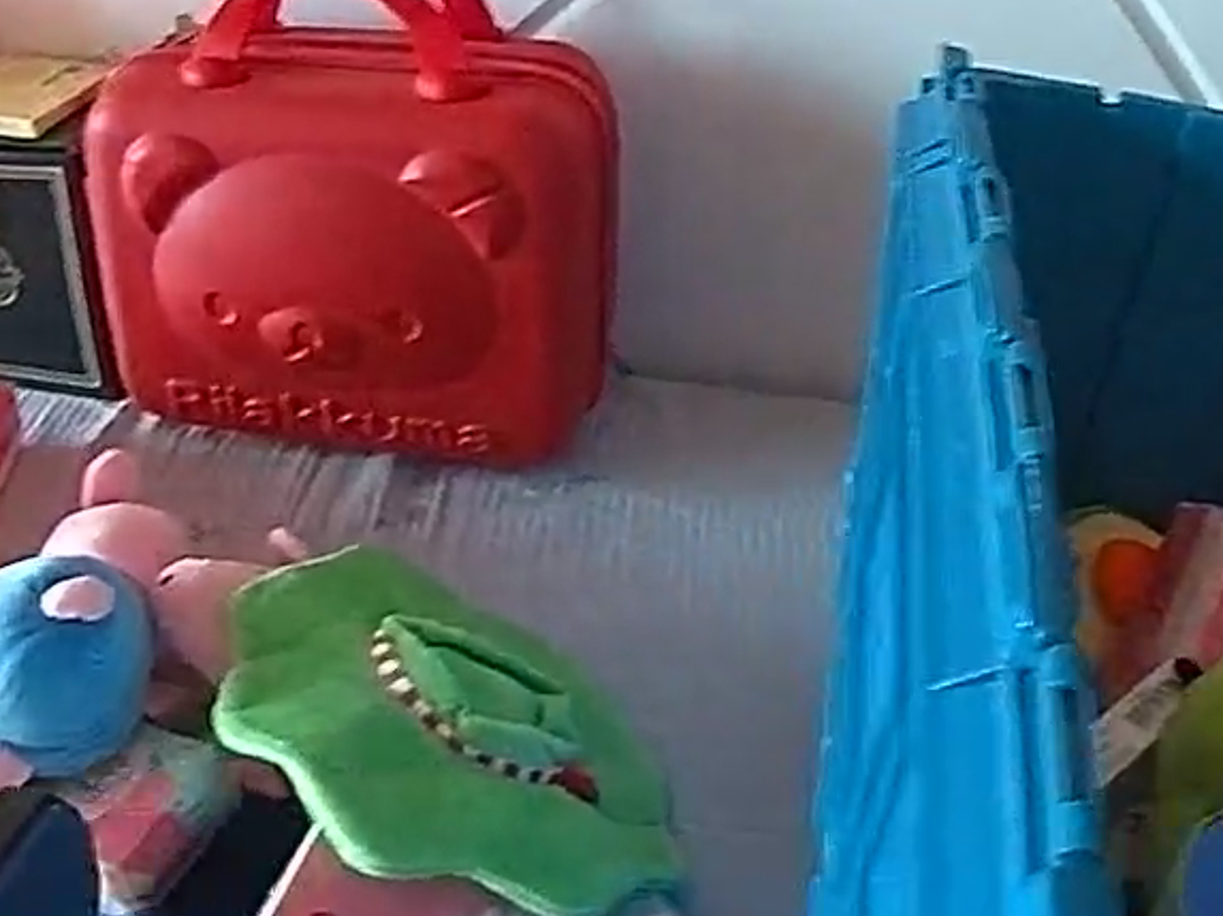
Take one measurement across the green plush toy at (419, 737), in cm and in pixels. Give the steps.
Real size ≈ 21.4 cm
Edges: (230, 628), (676, 886)
Size in pixels = sqrt((676 - 230)^2 + (886 - 628)^2) = 515 px
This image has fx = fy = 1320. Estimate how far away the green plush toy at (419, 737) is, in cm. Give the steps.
Depth = focal length * real size / size in pixels = 1320 * 21.4 / 515 = 54.9 cm
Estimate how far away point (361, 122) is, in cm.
66.1
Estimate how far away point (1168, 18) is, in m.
0.71
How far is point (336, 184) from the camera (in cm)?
66.5
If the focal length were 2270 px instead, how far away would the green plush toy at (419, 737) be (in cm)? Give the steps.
Depth = focal length * real size / size in pixels = 2270 * 21.4 / 515 = 94.3 cm
